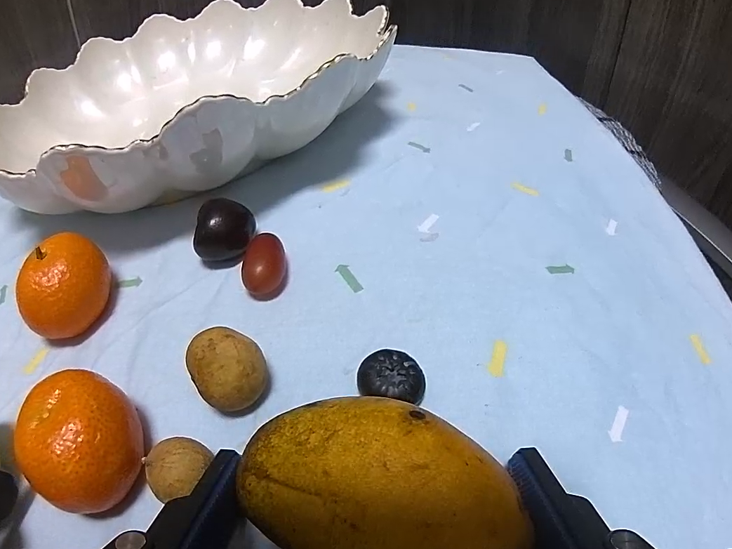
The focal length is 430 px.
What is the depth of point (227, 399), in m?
0.123
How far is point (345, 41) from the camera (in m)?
0.249
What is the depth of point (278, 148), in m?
0.190
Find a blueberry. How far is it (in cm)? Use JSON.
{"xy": [387, 373], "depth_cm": 13.1}
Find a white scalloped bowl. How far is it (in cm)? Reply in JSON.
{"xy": [157, 116], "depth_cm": 26.4}
